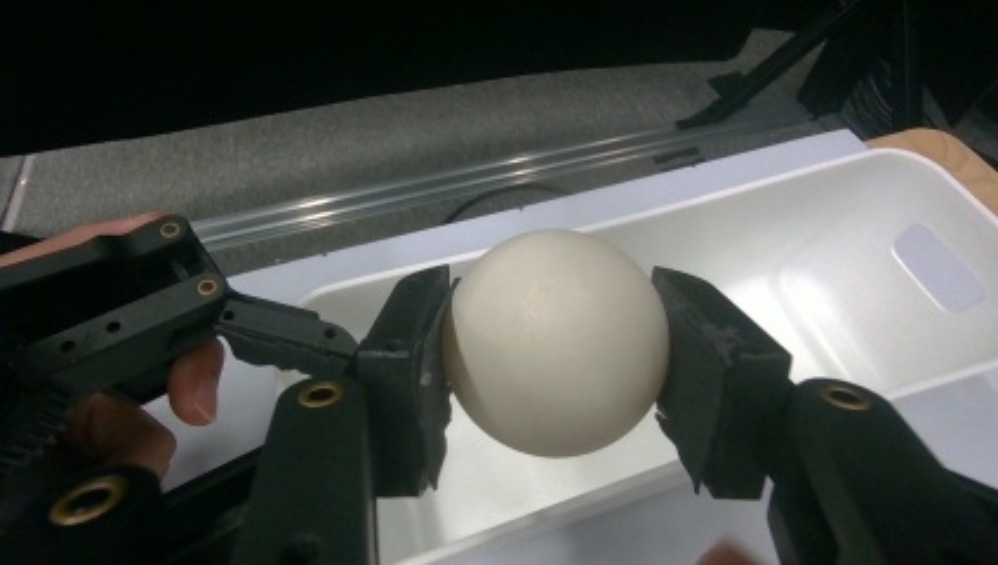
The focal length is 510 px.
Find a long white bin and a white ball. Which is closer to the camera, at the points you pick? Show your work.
Long white bin: at (827, 236), depth ≈ 26.5 cm
White ball: at (559, 342), depth ≈ 7.9 cm
Comparison: 7.9 < 26.5
Closer: white ball
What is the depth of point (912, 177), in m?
0.223
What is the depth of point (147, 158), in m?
1.281
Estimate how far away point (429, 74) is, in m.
1.177
